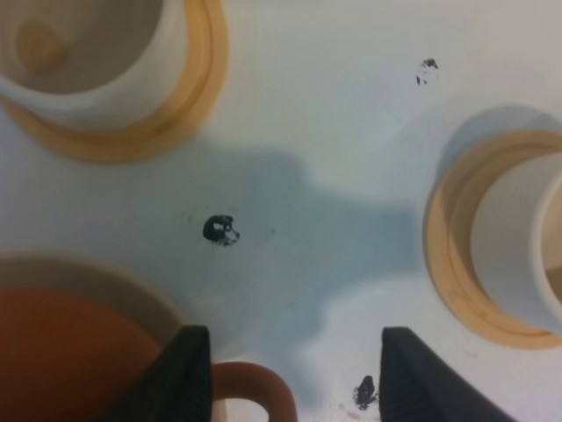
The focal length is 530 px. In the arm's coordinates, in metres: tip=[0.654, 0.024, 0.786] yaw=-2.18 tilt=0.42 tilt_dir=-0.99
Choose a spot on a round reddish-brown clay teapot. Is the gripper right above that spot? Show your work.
Round reddish-brown clay teapot: pixel (61, 352)
Going straight down, the gripper lands at: (271, 305)
Gap right in the image ≈ -0.052 m
Gap up in the image ≈ 0.000 m
Image right, in the arm's axes = (cos(yaw), sin(yaw)) = (cos(-2.18), sin(-2.18)) = (-0.572, -0.820)
Image up, in the arm's axes = (-sin(yaw), cos(yaw)) = (0.820, -0.572)
Move = gap right × image right + gap up × image up = -0.052 × (-0.572, -0.820) + 0.000 × (0.820, -0.572) = (0.030, 0.043) m
New position = tip + move = (0.654, 0.024) + (0.030, 0.043) = (0.684, 0.067) m
Distance to move = √(0.030² + 0.043²) = 0.052 m
Lined up (within 0.02 m)? 0.052 ≥ 0.02, so no
